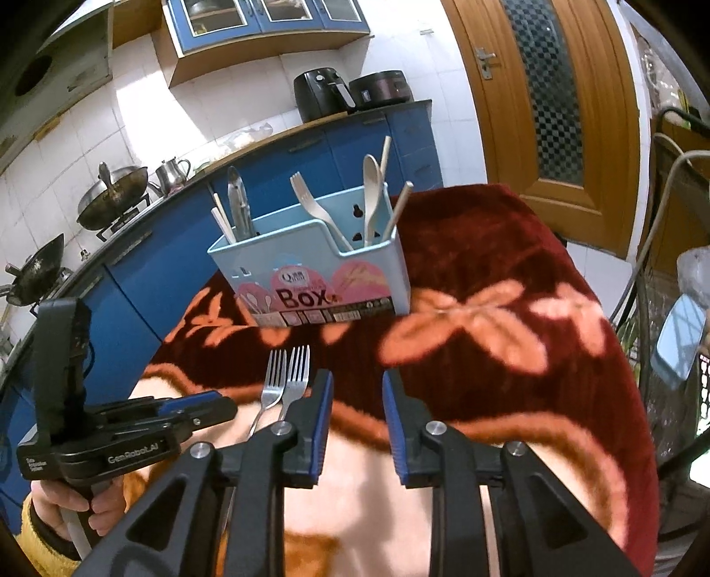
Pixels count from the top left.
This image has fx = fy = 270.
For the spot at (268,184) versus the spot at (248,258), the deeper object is the spot at (268,184).
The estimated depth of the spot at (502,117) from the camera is 956 millimeters.
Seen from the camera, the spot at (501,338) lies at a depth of 196 millimeters.
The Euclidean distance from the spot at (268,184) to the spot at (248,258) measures 667 millimeters.
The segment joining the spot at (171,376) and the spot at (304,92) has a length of 1285 millimeters.
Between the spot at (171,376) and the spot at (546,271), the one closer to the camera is the spot at (546,271).
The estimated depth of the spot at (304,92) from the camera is 959 millimeters.
